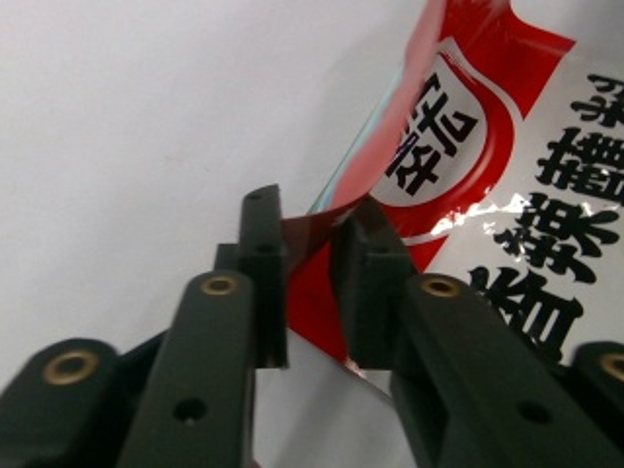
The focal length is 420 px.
Which object, the spot at (233, 84) or the spot at (572, 305), has more distance to the camera?
1) the spot at (572, 305)
2) the spot at (233, 84)
2)

Which object, the spot at (342, 119) or the spot at (453, 190), has more distance to the camera?
1) the spot at (453, 190)
2) the spot at (342, 119)
2)

At what distance from the camera does the spot at (287, 135) appear?
1) 2.9 inches
2) 13.6 inches
3) 6.3 inches
4) 29.4 inches
3)

From where this photo was taken, how far away is the spot at (250, 123)?
1) 6.5 inches
2) 13.8 inches
3) 29.4 inches
4) 62.8 inches
1)

